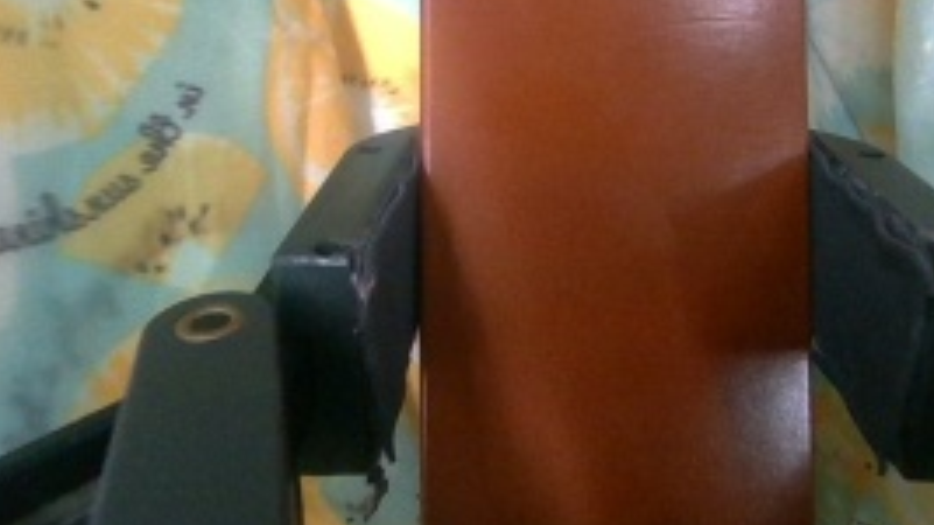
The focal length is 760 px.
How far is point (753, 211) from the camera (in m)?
0.085
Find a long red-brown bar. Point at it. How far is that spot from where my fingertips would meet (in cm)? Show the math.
Where the fingertips would meet: pixel (594, 197), depth ~ 11.2 cm
Long red-brown bar: pixel (613, 110), depth ~ 8.5 cm
Ahead = object depth - fingertip depth = 8.5 - 11.2 = -2.7 cm
Right of the fingertips ~ 0.0 cm
Down from the fingertips ~ -1.1 cm
Total distance = sqrt(ahead**2 + right**2 + down**2) = sqrt((-2.7)**2 + 0.0**2 + (-1.1)**2) = 2.9 cm
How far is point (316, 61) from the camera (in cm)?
13.8
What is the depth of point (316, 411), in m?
0.069
